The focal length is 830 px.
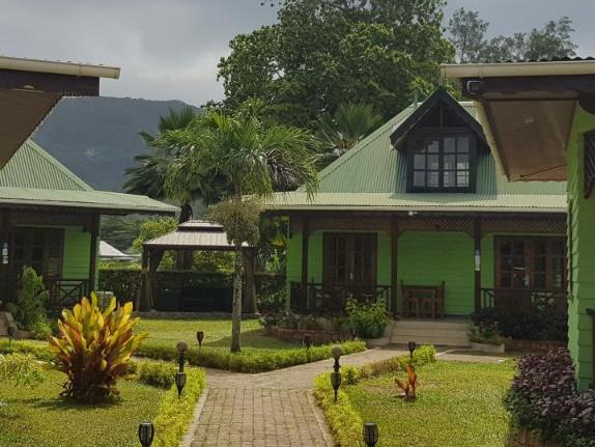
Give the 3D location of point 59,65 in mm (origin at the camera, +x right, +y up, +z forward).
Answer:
(-1983, 1317, 6868)

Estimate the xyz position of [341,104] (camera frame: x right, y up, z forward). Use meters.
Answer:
(1.94, 5.26, 36.20)

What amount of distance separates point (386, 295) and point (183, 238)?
8764mm

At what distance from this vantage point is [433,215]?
2016 centimetres

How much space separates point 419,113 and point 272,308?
26.8 feet

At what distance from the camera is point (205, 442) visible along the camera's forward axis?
29.5ft

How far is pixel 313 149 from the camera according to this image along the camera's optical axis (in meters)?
32.3

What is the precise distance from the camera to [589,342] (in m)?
8.87

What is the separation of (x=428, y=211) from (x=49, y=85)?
1388 cm

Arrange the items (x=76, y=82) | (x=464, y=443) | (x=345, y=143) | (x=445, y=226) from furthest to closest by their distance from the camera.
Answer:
1. (x=345, y=143)
2. (x=445, y=226)
3. (x=464, y=443)
4. (x=76, y=82)

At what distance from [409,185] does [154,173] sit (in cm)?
1468

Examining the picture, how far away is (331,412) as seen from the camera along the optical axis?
33.9 ft

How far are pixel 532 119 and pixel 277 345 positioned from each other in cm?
1069

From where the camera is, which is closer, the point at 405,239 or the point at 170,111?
the point at 405,239

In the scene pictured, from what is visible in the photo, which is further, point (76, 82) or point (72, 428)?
point (72, 428)

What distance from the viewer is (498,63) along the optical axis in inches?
262

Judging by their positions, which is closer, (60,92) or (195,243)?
(60,92)

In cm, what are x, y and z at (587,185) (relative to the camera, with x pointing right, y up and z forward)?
(310, 41, 882)

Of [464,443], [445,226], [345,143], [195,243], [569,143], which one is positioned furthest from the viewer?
[345,143]

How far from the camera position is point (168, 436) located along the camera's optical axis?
875 cm

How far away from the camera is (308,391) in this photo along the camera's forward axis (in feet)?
41.5

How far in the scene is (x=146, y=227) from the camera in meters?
39.3

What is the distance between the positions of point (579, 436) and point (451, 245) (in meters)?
14.4
